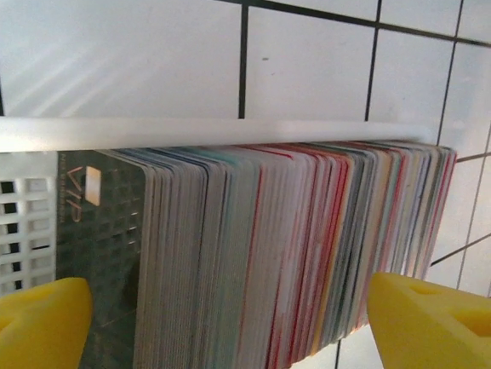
I need the approach-axis distance from the fingertips to the white tray at (202,133).
0.04 metres
Left or right of the claw is the credit cards at (287,242)?
Right
does the gripper's pointing line pass within 0.02 metres of the white tray at (202,133)
True or false?
False
